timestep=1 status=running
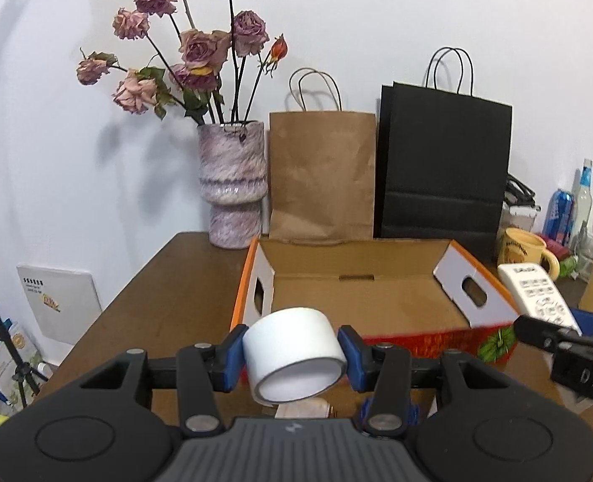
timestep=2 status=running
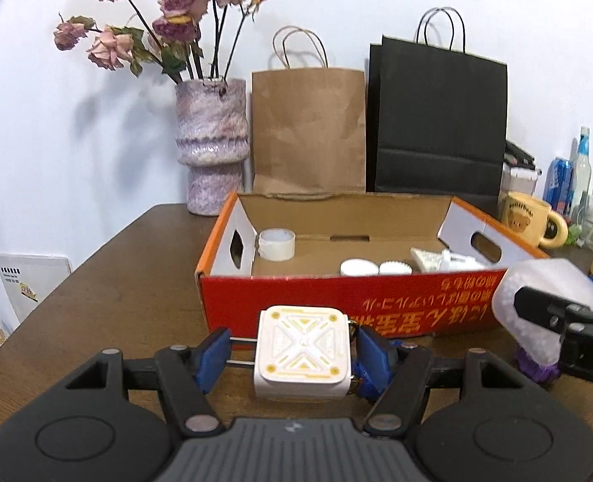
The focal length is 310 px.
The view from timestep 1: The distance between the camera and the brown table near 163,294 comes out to 18 inches.
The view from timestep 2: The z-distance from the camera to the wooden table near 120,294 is 12 inches.
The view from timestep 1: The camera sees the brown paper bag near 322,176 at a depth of 23 inches.
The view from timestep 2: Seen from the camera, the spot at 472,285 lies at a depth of 9 inches.
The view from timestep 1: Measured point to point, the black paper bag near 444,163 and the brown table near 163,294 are 21 inches apart.
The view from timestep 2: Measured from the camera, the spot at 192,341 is 10 inches away.
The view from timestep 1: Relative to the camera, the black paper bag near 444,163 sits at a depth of 20 inches.
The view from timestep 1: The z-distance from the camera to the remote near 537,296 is 7 inches.
